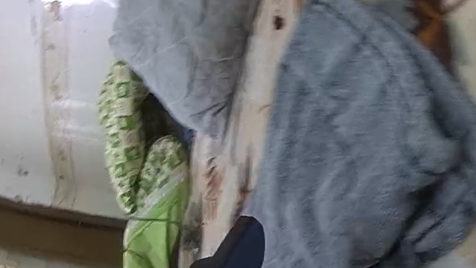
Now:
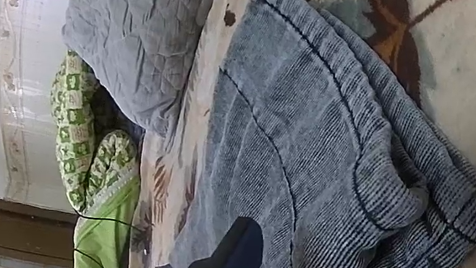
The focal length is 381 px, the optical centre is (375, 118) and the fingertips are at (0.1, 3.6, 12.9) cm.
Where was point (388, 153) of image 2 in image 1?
[429, 114]
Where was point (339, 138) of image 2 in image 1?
[388, 112]
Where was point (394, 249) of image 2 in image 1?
[434, 198]
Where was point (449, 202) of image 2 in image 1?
out of view
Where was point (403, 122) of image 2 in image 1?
[441, 91]
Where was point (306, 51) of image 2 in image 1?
[357, 42]
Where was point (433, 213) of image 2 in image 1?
[466, 163]
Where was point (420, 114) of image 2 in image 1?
[454, 84]
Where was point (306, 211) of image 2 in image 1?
[362, 171]
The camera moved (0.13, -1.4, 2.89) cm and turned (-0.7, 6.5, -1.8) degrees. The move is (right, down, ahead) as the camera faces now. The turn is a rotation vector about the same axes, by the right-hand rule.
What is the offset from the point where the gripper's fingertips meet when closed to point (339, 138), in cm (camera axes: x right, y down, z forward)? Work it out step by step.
Same point in image 1: (388, 112)
Lens distortion: small
Corrected for the turn = (388, 112) rotated by (0.7, -6.5, 1.8) degrees = (345, 107)
Disparity in y = 107 − 138 = -31 px
Pixels from centre = 107 − 118 = -11 px
Depth = (focal length × move down − pixels from centre × move ahead) ÷ disparity = (381 × (-1.4) − (-11) × 2.89) ÷ (-31) = (-533.4 − (-31.79)) ÷ (-31) = -501.61 ÷ (-31) = 16.2 cm
Right of the camera = (x − centre x) × depth ÷ focal length = (339 − 375) × 16.2 ÷ 381 = -1.5 cm
Down from the camera = (y − centre y) × depth ÷ focal length = (138 − 118) × 16.2 ÷ 381 = 0.9 cm
Offset = (right, down, depth) − fingertips = (-1.5, 0.9, 16.2) − (0.1, 3.6, 12.9) = (-1.6, -2.7, 3.3) cm
Between the fingers? no
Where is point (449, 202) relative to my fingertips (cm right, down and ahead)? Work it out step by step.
Same point in image 1: out of view, so can't triangulate
Depth ≈ 11.6 cm
Right of the camera = (x − centre x) × depth ÷ focal length = (449 − 375) × 11.6 ÷ 381 = 2.3 cm
Down from the camera = (y − centre y) × depth ÷ focal length = (202 − 118) × 11.6 ÷ 381 = 2.6 cm
Offset = (right, down, depth) − fingertips = (2.3, 2.6, 11.6) − (0.1, 3.6, 12.9) = (2.2, -1.0, -1.3) cm
Between the fingers? maybe
